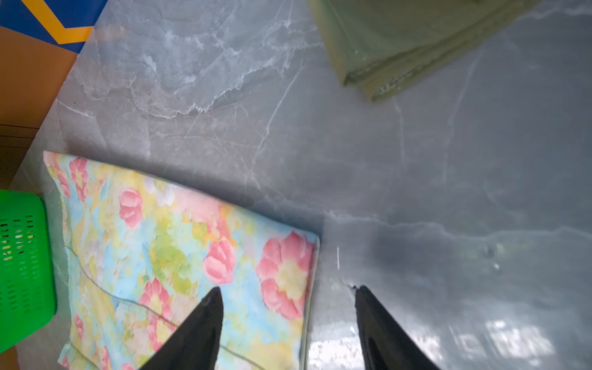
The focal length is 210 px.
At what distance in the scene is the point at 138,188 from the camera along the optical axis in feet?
0.611

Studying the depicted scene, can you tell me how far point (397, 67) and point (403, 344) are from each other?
0.092 metres

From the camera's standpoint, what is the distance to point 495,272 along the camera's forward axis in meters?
0.087

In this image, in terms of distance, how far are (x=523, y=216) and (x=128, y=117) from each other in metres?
0.294

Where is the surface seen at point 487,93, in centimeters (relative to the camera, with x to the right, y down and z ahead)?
(8.2, -3.3, 8.5)

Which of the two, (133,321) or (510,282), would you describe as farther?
(133,321)

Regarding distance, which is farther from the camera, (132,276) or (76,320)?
(76,320)

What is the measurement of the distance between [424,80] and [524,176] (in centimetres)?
5.3

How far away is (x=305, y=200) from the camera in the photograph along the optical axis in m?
0.126

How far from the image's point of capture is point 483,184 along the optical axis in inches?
3.43

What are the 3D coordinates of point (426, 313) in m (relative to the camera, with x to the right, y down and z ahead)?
(0.066, 0.060, 0.099)

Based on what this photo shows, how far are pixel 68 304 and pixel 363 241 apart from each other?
0.448 metres

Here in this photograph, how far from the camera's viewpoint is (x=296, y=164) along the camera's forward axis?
127 millimetres

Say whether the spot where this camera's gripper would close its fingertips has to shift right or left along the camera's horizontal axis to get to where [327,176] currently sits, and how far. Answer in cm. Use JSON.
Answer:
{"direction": "right", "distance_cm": 2.3}

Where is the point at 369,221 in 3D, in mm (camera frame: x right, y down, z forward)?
(42, 21, 109)

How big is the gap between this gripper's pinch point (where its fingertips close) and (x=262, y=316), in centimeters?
5.1

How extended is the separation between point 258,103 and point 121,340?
0.831 ft

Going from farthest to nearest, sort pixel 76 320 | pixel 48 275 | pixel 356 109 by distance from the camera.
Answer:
pixel 48 275 → pixel 76 320 → pixel 356 109

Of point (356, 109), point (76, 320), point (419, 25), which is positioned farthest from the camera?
point (76, 320)

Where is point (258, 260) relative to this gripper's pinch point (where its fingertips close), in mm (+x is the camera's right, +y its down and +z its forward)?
(-18, -4, 33)

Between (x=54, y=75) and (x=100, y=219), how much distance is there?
10.14 inches

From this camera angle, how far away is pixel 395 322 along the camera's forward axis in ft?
0.231

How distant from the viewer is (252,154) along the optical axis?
0.141 m

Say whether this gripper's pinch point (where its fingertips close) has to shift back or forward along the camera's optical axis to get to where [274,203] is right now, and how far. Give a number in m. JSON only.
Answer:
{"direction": "forward", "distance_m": 0.041}

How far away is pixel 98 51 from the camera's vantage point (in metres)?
0.232

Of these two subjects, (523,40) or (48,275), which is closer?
(523,40)

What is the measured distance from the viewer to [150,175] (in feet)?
0.597
